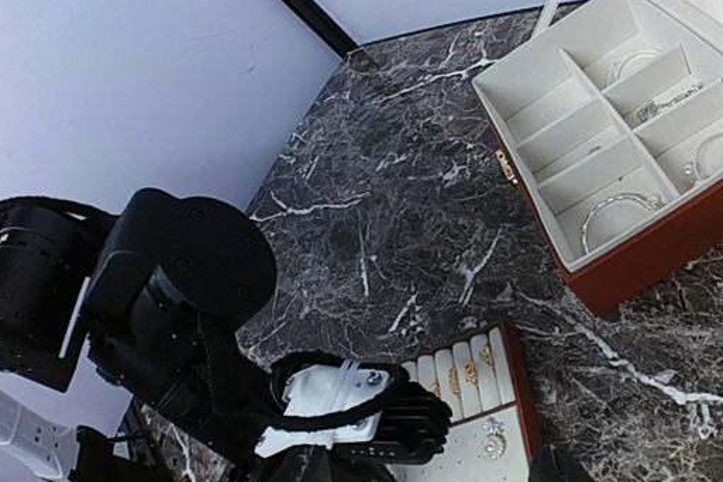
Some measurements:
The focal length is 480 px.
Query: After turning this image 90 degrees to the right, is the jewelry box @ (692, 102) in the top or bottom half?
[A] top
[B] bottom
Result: B
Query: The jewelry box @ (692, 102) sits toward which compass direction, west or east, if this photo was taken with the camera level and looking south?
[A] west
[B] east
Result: A
